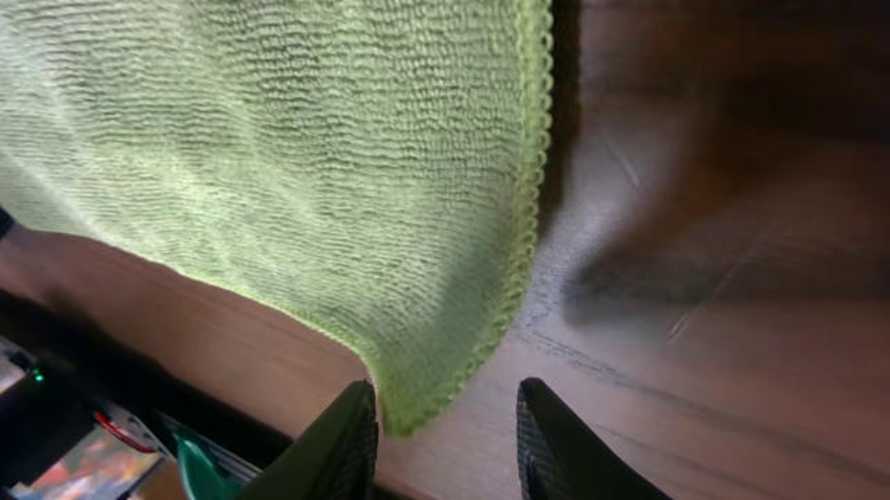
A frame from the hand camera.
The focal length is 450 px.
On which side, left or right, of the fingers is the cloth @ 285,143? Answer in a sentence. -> Relative to my fingers, the cloth @ 285,143 is on my left.
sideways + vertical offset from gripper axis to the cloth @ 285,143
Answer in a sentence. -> The sideways and vertical offset from the gripper's axis to the cloth @ 285,143 is 1.4 inches to the left and 2.0 inches up.
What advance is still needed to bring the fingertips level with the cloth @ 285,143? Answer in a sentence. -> The cloth @ 285,143 lies ahead of the gripper tips, along the gripper axis, by 1.2 inches.
